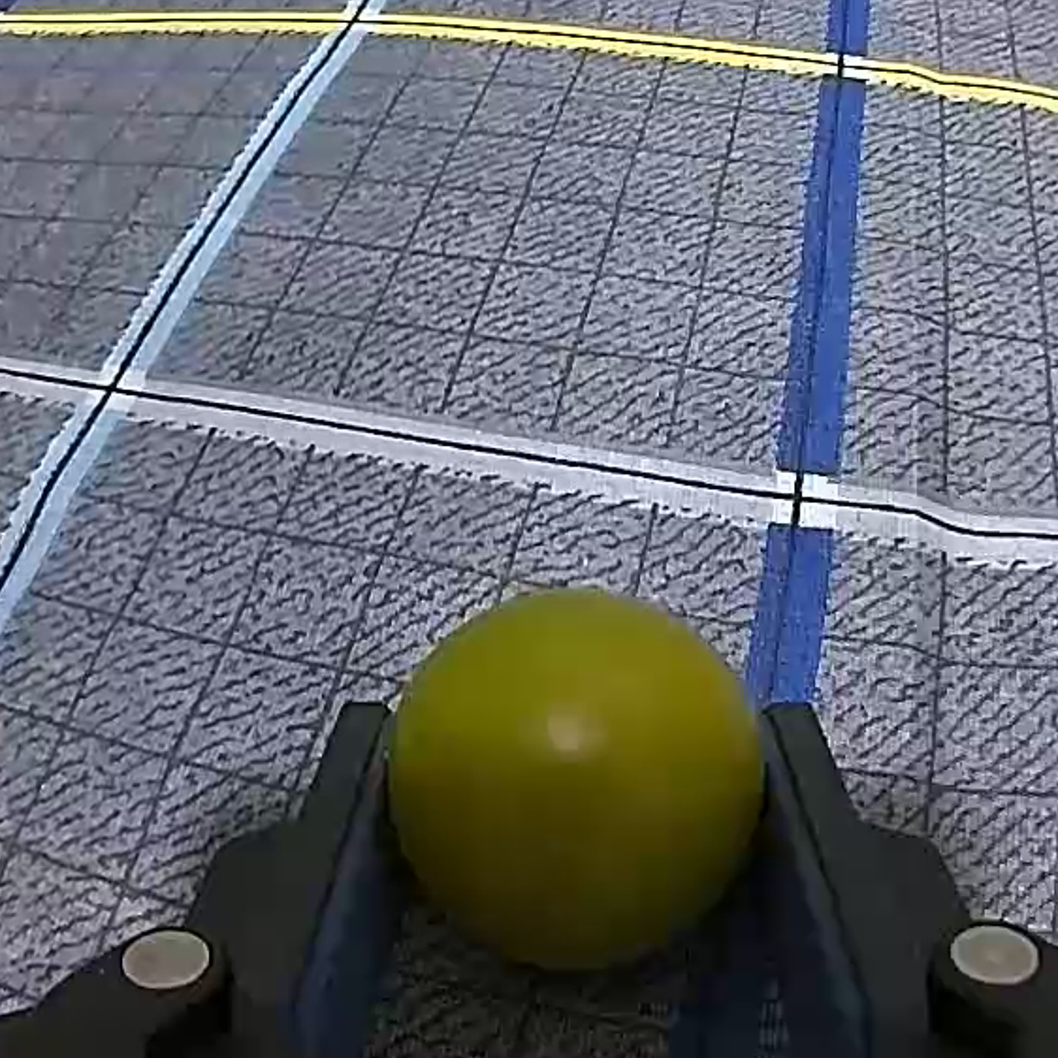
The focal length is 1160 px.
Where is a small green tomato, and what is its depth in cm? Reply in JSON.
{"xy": [575, 778], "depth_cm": 9.4}
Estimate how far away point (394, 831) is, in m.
0.10
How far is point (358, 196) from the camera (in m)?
0.20
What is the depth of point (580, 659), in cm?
9.9
